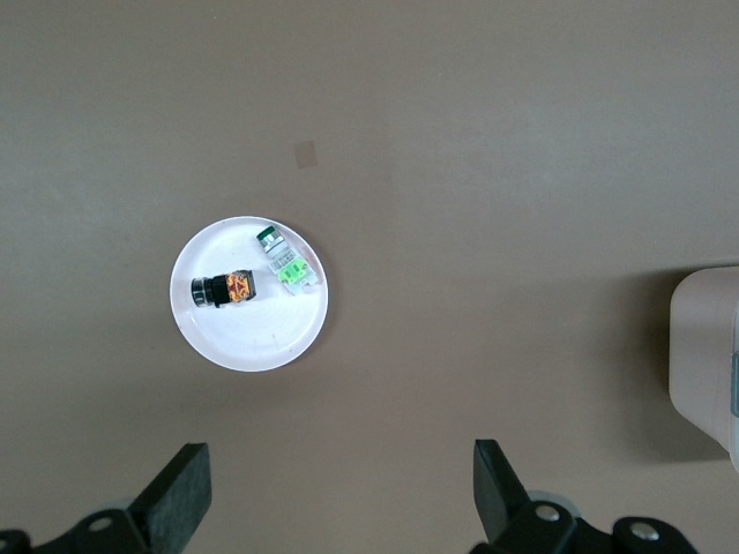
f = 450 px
To be in the horizontal centre of the wrist-camera image, the orange switch at 224,287 would need to be nudged to the right.
To sit at the horizontal centre of the frame, the small pink plate at 248,339 should move right.
best vertical move in the frame to get closer to the orange switch at 224,287: up
